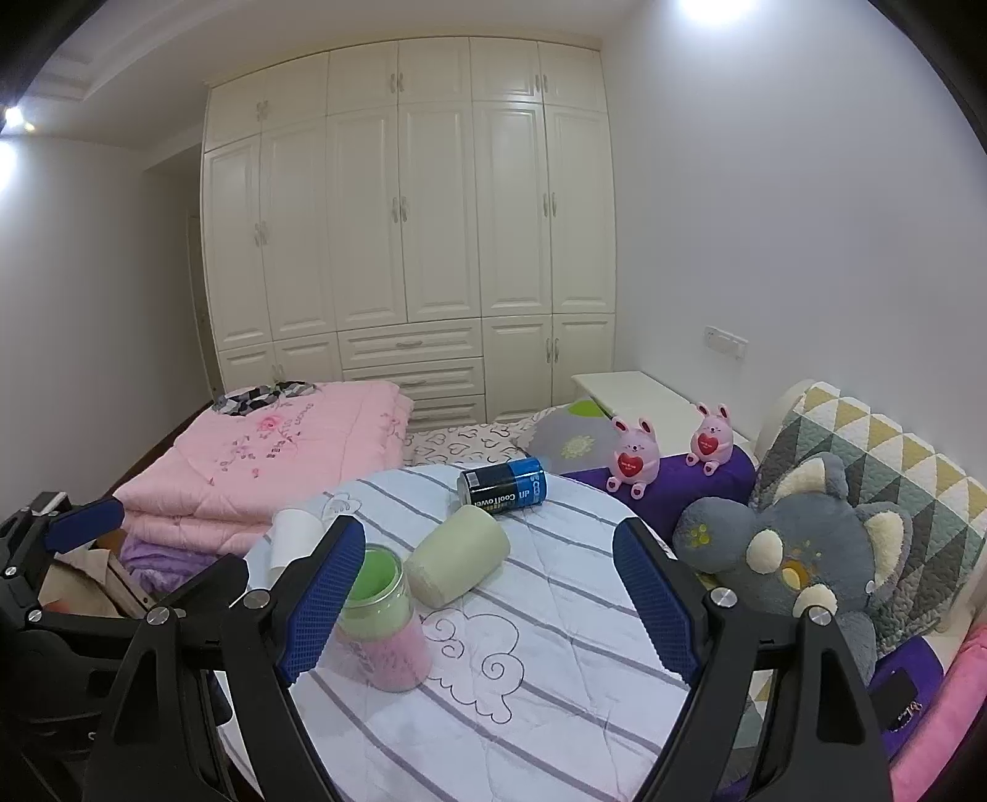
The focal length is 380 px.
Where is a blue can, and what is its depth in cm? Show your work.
Pixel: (509, 485)
Opposite edges: (458, 495), (545, 478)
Apparent span = √((545 - 458)² + (495 - 478)²) = 89 px
True span ≈ 11.6 cm
Distance from the camera = focal length · true span / apparent span = 380 · 11.6 / 89 = 49.5 cm
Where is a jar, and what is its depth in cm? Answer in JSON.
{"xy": [378, 622], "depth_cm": 22.5}
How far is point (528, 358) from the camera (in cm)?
205.9
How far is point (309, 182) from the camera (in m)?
1.52
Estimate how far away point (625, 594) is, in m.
0.35
